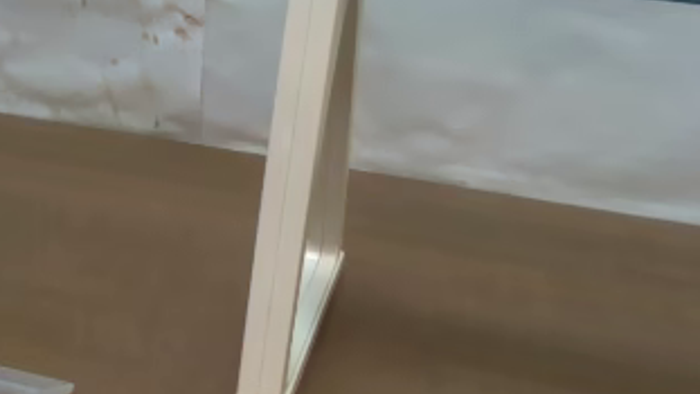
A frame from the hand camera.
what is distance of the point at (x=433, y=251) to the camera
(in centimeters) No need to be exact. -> 52 centimeters.
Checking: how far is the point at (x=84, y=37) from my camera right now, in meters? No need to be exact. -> 0.63 meters.
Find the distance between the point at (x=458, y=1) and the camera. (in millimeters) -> 584 millimeters.
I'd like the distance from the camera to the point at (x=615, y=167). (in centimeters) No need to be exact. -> 61 centimeters.
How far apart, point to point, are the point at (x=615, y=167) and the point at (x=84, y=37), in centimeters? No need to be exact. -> 46 centimeters.
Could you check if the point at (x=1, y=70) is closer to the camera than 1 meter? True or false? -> True.
